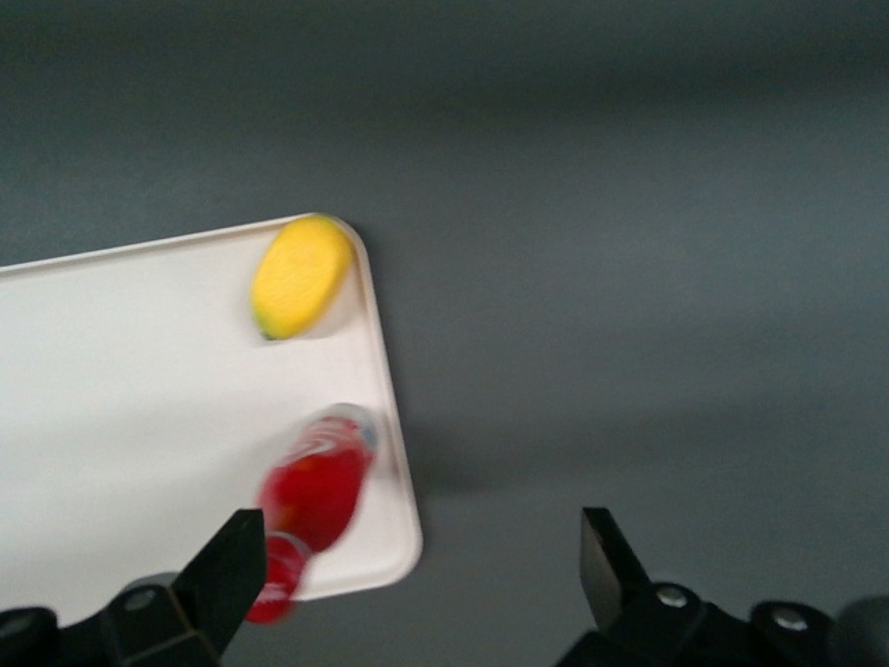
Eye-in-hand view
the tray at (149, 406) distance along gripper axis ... 9 inches
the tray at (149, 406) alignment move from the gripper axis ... left 8 inches and down 1 inch
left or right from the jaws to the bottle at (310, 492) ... left
